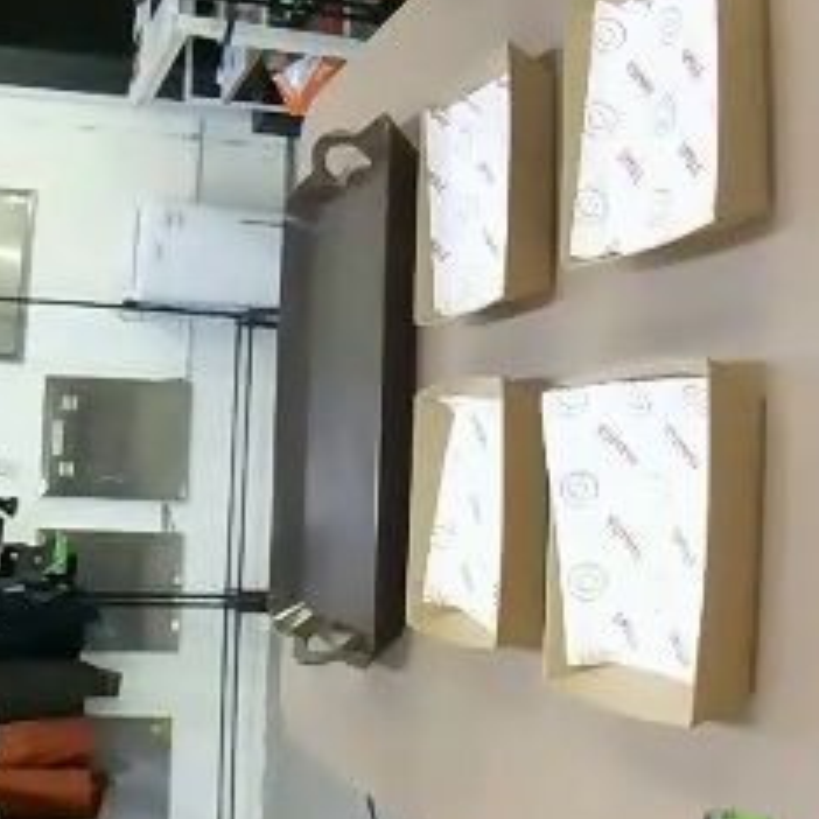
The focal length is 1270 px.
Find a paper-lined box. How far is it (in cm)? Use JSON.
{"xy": [656, 442], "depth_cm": 51.5}
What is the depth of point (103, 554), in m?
4.215
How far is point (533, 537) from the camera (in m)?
0.664
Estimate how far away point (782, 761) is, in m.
0.461
